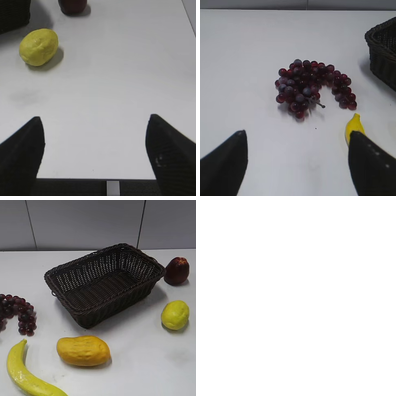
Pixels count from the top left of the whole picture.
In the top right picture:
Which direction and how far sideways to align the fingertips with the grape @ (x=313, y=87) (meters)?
0.035m to the right
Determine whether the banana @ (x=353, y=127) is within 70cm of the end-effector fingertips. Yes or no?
Yes
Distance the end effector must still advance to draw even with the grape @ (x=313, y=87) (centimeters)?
29.1cm
